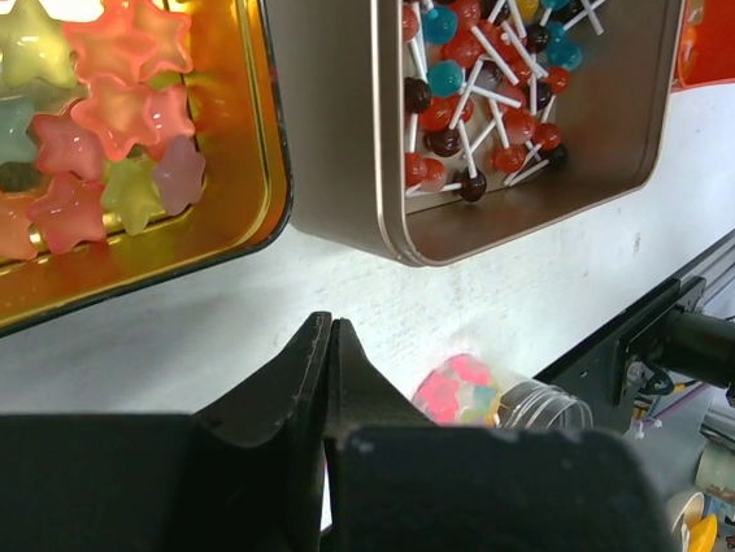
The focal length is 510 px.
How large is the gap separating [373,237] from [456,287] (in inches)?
4.90

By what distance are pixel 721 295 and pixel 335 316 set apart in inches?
25.00

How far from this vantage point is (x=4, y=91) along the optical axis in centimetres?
11.9

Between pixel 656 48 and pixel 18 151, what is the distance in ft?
0.866

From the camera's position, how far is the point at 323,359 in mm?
106

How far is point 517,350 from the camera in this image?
330 millimetres

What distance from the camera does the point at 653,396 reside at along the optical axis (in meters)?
0.535

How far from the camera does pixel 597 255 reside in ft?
1.236

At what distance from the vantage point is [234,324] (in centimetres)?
18.0

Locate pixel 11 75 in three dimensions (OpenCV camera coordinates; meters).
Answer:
(-0.087, -0.049, 0.119)

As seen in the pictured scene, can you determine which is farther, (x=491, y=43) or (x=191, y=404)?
(x=491, y=43)

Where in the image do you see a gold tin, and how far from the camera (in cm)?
(231,166), 14.3 cm

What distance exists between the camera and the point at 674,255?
495 millimetres

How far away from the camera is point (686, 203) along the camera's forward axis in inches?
18.91

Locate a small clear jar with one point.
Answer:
(507, 401)

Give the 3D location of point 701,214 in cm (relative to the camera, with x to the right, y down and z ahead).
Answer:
(33.8, -6.2, 52.3)

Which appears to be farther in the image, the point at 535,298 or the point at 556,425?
the point at 535,298

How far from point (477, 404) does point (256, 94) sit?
201 mm
